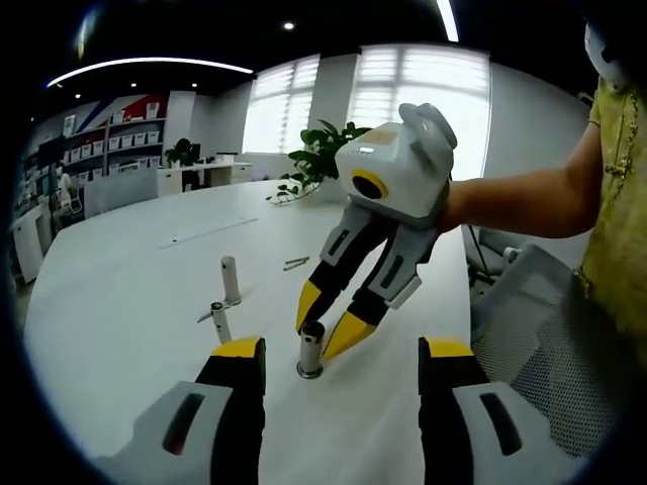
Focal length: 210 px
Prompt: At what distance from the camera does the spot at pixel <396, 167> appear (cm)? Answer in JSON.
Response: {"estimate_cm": 10.9}

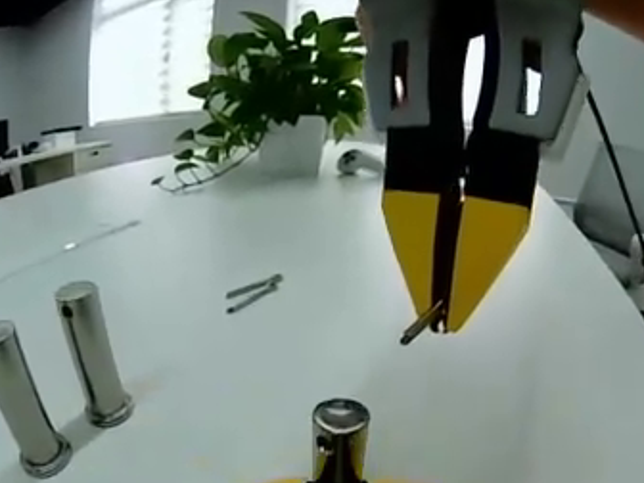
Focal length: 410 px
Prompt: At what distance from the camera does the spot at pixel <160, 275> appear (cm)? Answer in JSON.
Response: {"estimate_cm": 32.1}

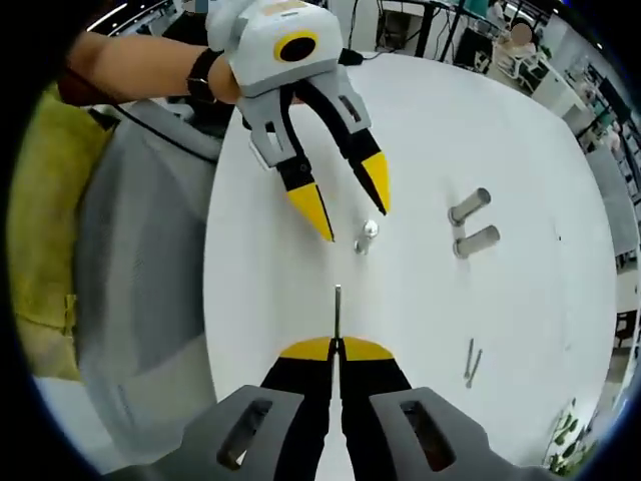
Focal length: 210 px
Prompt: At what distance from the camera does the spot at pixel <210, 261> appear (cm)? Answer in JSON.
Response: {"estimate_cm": 22.5}

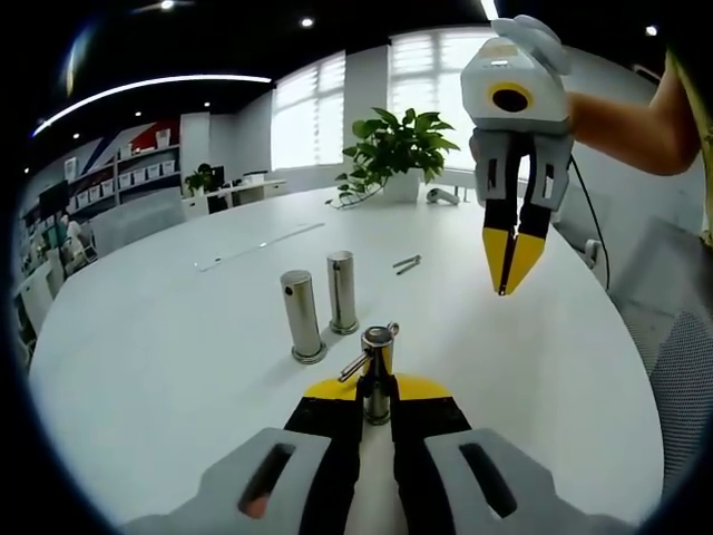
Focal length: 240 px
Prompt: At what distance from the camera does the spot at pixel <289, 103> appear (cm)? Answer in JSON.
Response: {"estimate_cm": 296.7}

